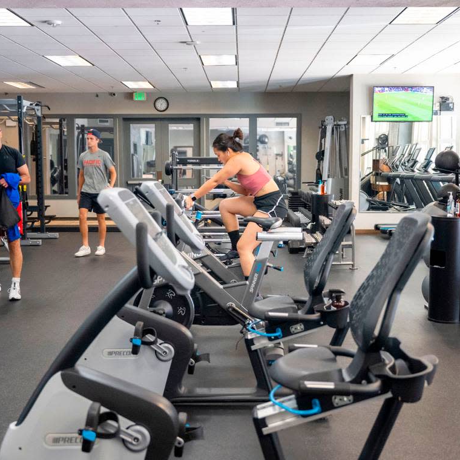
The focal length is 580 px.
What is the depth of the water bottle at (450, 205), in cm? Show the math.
Opposite edges: (450, 191), (450, 216)
Actual span ≈ 18.7 cm
Span in pixels = 216 - 191 = 25 px
Depth = focal length × actual span / span in pixels = 580 × 18.7 / 25 = 433.8 cm
